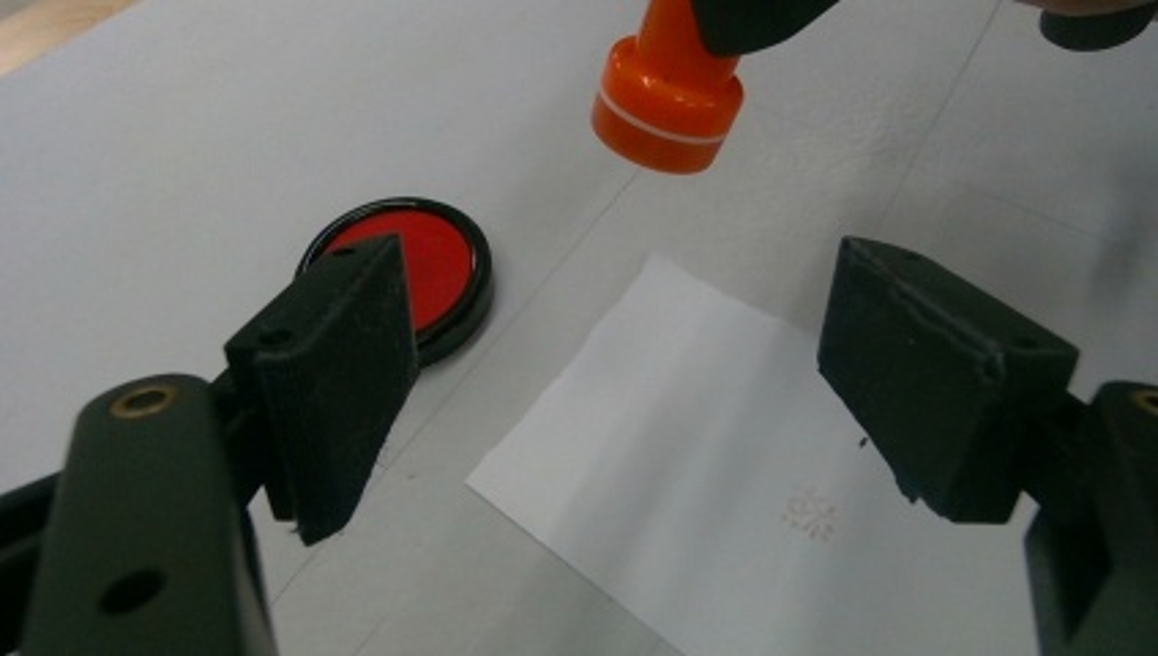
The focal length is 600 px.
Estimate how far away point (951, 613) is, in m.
0.156
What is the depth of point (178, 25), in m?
0.309
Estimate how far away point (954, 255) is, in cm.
21.9
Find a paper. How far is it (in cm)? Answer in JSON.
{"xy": [686, 468], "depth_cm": 17.9}
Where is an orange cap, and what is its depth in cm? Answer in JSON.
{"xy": [670, 99], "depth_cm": 10.1}
